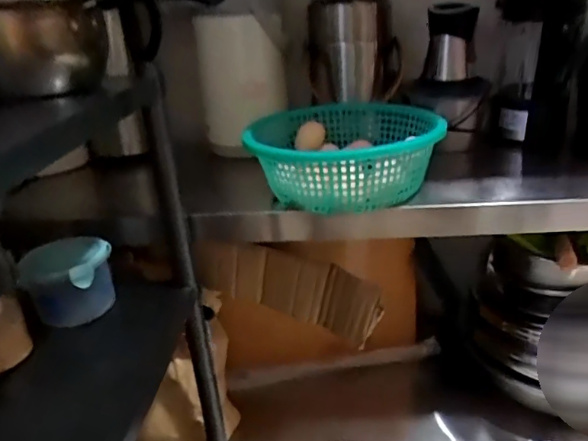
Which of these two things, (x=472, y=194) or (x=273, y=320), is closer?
(x=472, y=194)

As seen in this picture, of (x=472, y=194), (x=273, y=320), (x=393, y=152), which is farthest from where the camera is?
(x=273, y=320)

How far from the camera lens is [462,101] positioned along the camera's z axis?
86.9cm

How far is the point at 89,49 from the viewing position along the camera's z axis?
54.1 cm

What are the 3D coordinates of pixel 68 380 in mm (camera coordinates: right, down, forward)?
(-302, 215, 714)

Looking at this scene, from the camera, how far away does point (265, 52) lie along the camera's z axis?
86.6 centimetres

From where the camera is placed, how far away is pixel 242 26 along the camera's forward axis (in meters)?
0.83

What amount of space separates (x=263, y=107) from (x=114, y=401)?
20.78 inches

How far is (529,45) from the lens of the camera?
0.90 metres

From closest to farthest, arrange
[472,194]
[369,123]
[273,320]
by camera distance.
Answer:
[472,194], [369,123], [273,320]

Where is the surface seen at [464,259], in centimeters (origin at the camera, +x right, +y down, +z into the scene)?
(33.0, 7.6, 97.0)

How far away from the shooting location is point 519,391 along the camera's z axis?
86.3 cm

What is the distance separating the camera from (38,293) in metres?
0.63

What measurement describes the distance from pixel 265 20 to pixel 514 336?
68.8 centimetres

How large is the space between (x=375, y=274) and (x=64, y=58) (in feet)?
2.17

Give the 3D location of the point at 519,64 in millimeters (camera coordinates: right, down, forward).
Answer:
(421, -291, 930)

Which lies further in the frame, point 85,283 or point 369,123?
point 369,123

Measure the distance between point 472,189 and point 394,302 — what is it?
0.36 meters

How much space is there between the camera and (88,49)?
0.54 meters

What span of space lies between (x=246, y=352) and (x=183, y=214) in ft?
1.28

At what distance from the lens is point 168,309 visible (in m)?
0.74

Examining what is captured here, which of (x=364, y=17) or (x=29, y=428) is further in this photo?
(x=364, y=17)

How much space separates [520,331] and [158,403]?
0.62m
